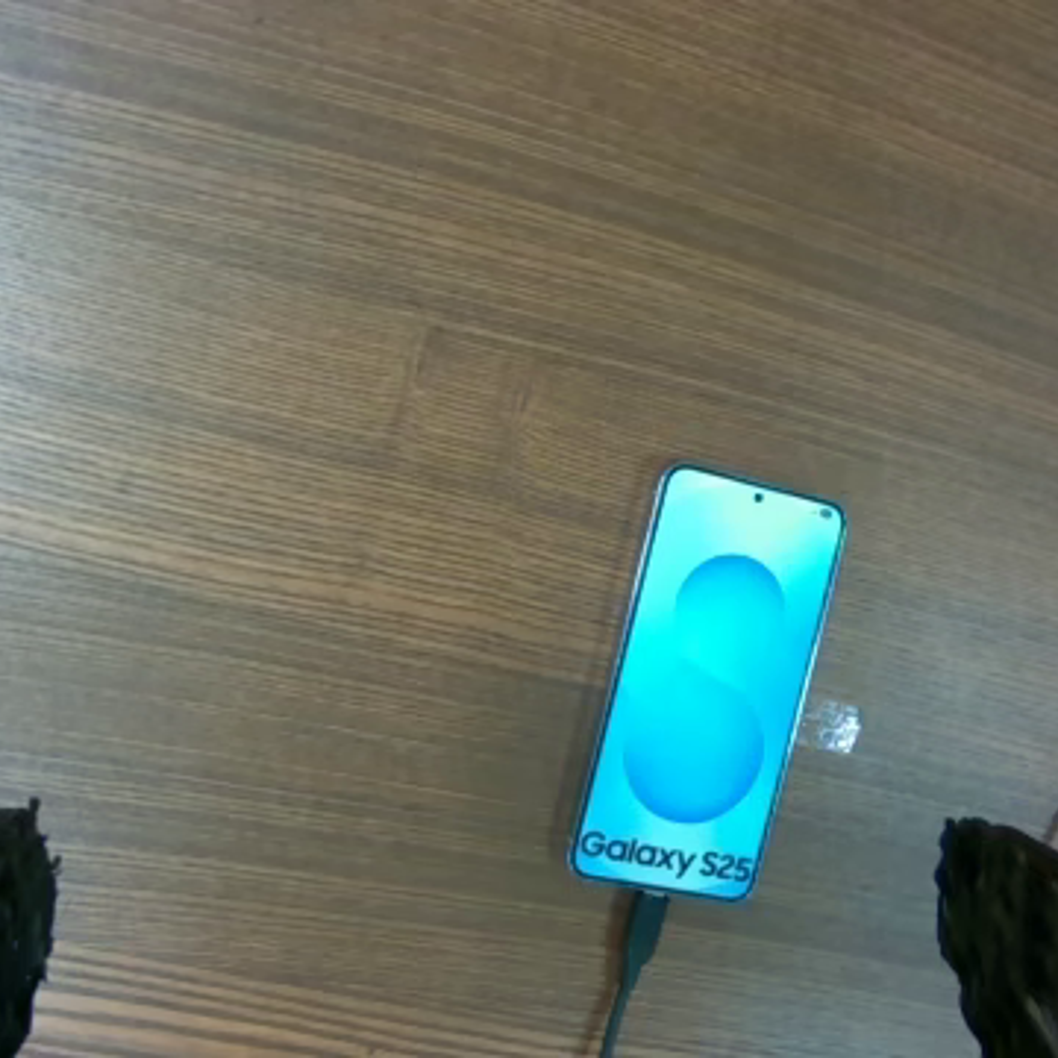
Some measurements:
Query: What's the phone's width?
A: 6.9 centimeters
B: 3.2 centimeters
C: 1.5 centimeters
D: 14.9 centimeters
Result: A
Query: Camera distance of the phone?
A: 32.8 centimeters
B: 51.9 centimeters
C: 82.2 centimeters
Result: A
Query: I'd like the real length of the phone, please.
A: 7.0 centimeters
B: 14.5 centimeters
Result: B
